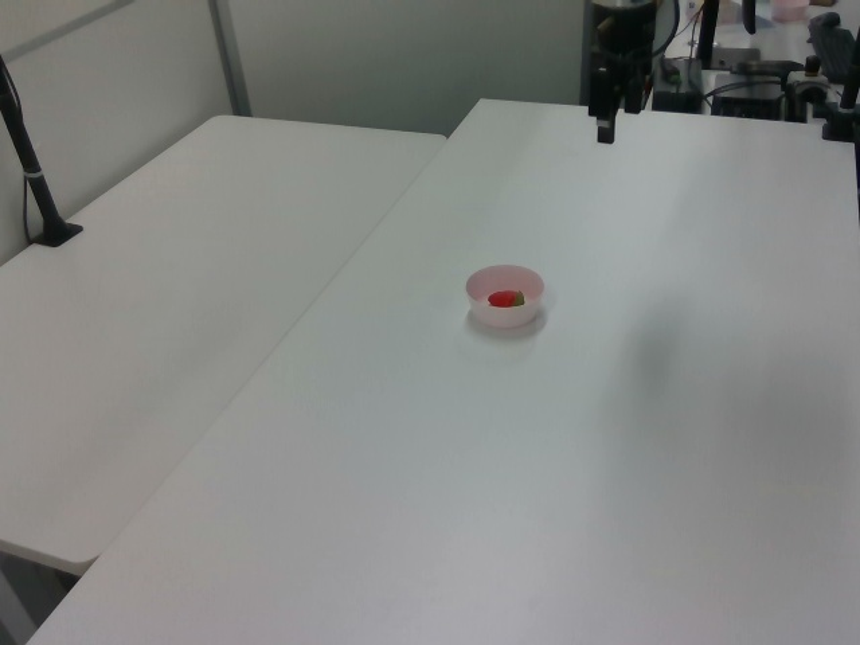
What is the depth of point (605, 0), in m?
0.955
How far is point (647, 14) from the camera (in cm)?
96.5
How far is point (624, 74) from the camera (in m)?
1.014
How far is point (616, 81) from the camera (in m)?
1.016
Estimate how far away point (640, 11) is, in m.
0.966
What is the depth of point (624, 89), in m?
1.015
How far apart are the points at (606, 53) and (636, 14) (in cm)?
5.7
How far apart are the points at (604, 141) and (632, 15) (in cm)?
16.0
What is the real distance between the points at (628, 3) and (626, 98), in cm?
17.8
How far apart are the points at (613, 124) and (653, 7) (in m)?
0.143
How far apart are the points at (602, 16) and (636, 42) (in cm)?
5.0
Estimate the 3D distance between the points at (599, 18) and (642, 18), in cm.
5.0
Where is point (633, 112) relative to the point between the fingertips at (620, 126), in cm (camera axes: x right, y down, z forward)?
2.4, -2.6, 2.6
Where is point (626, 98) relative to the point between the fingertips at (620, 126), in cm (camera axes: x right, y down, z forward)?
1.4, -4.3, 1.9
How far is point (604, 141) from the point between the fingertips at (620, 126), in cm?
4.9
